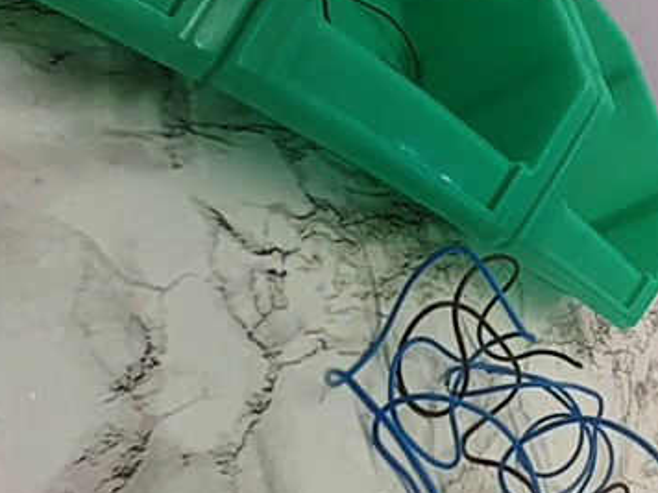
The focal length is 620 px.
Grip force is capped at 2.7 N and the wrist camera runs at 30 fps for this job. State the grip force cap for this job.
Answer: 2.7 N
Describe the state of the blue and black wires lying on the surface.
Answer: loosely tangled
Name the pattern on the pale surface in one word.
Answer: Marbled
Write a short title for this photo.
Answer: Wires Beside Green Bins
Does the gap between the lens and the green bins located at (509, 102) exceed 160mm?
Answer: Yes.
